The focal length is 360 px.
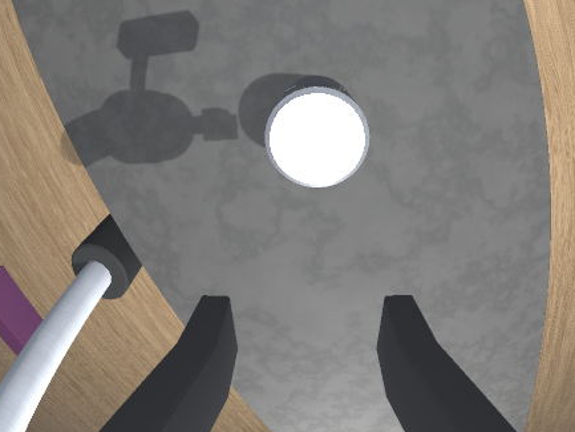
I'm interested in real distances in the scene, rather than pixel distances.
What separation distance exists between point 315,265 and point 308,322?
0.308 feet

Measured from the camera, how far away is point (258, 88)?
0.337 metres

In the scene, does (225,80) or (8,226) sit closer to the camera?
(225,80)

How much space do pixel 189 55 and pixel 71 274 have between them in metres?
1.798

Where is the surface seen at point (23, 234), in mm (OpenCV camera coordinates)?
(-1439, 81, 1600)

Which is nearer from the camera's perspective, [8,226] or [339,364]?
[339,364]

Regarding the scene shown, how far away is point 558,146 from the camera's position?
1.220 meters

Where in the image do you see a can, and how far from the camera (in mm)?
[316, 133], 244 mm

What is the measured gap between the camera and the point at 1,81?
123.0cm

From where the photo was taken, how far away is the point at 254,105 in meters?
0.345

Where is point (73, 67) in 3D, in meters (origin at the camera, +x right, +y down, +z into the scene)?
(-0.238, -0.166, 0.330)

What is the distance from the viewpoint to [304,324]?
47.0 cm

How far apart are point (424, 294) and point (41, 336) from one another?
17.75 inches

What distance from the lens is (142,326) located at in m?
1.816

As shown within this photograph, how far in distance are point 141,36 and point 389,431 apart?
0.746 metres

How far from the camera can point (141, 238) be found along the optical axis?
0.423m

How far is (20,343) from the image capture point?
5.457 ft
